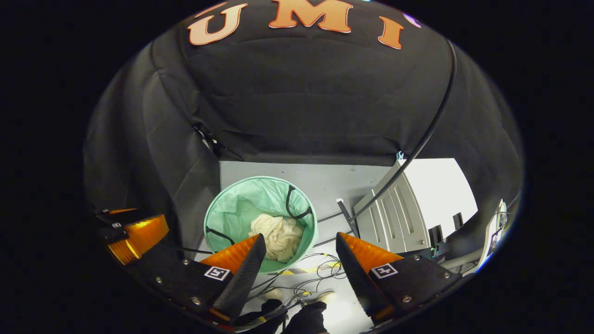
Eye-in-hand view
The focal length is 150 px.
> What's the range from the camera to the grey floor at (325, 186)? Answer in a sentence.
From where the picture was taken, the grey floor at (325, 186) is about 112.2 centimeters away.
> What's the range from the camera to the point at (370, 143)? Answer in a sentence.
From where the picture was taken, the point at (370, 143) is about 96.7 centimeters away.
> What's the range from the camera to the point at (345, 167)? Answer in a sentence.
From where the picture was taken, the point at (345, 167) is about 123.0 centimeters away.
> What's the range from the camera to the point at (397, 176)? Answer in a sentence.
From where the picture was taken, the point at (397, 176) is about 46.4 centimeters away.
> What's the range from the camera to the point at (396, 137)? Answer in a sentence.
From where the picture was taken, the point at (396, 137) is about 92.3 centimeters away.
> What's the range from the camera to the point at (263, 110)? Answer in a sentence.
From where the picture was taken, the point at (263, 110) is about 71.0 centimeters away.
